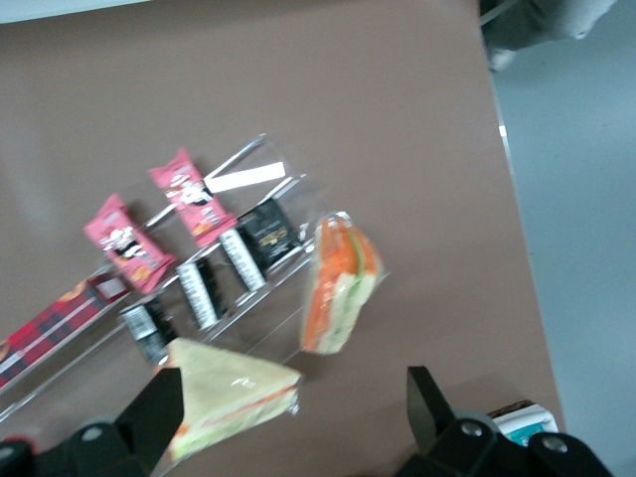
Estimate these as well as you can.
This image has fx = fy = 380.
> From the camera, how far is the spot at (442, 210)? Report lengths in cm. Tell me briefly.
60.3 centimeters from the camera.
> Tell me which of the spot at (565, 262) and the spot at (256, 437) sits nearer to the lens. Answer in a sentence.
The spot at (256, 437) is closer.
> What's the depth of the spot at (134, 163) in this frame? Report lengths in cm. Tell me briefly.
Approximately 54.5 centimeters.
> The spot at (446, 257) closer than 30 centimeters to the lens? (yes/no)
No.
> depth from camera for the spot at (218, 161)
Report lengths in cm. Tell me briefly.
About 56.0 centimeters from the camera.
> If I'm looking through this camera, how far away is the spot at (361, 88)? Report lengths in cm. Tell me briefly.
Roughly 58.5 centimeters.
